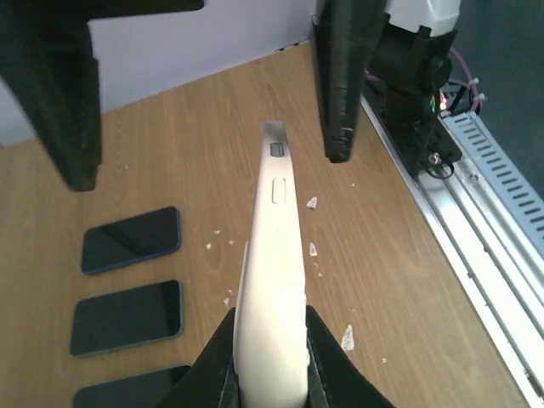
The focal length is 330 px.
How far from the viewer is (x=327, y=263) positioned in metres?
0.400

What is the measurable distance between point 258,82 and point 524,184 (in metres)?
0.424

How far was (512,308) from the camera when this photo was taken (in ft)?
1.108

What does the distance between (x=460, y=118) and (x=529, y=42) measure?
0.603 ft

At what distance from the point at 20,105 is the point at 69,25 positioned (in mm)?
44

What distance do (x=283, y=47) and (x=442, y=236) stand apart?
0.501 metres

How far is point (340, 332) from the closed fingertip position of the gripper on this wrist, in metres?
0.293

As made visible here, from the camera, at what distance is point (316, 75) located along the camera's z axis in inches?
5.32

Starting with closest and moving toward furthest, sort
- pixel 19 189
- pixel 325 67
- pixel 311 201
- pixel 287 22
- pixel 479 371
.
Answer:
pixel 325 67
pixel 479 371
pixel 311 201
pixel 19 189
pixel 287 22

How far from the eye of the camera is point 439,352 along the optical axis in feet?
1.086

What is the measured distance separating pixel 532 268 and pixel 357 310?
0.190 meters

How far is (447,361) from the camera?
0.326 m

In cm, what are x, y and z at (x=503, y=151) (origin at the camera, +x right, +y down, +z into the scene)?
(29.8, -7.1, 42.2)

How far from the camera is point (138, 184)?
0.527 meters

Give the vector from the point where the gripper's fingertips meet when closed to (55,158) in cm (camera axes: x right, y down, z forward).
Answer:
(-6.9, -5.0, 1.0)

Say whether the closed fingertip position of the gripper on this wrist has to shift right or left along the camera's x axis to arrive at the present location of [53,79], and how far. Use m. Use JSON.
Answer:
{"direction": "left", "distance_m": 0.069}

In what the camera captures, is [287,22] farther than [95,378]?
Yes

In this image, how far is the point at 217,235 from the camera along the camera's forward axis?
45.2 centimetres

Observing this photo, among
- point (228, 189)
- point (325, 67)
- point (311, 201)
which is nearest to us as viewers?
point (325, 67)

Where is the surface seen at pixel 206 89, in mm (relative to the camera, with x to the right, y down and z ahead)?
(-116, -214, 605)

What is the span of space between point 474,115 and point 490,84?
0.216 feet

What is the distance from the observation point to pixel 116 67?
2.060ft

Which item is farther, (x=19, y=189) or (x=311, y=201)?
(x=19, y=189)

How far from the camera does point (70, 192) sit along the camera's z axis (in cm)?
54.9

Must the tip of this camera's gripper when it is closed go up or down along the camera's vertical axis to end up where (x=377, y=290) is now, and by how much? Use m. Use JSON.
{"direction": "down", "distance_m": 0.059}

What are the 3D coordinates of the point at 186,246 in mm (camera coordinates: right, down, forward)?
(-114, 53, 452)
